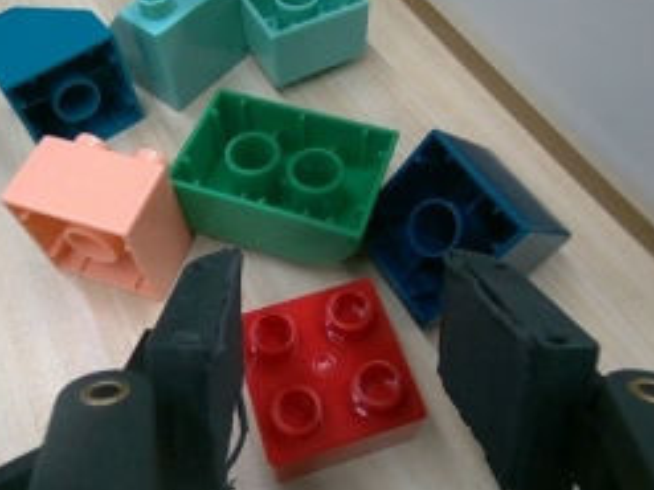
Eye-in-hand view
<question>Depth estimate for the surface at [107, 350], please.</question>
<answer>13.6 centimeters</answer>
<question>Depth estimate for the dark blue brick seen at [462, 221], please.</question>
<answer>12.5 centimeters</answer>
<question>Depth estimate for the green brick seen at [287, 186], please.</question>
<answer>13.7 centimeters</answer>
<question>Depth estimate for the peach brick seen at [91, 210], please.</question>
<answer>11.9 centimeters</answer>
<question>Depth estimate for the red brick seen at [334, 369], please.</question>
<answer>11.7 centimeters</answer>
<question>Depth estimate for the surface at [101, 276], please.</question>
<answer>14.1 centimeters</answer>
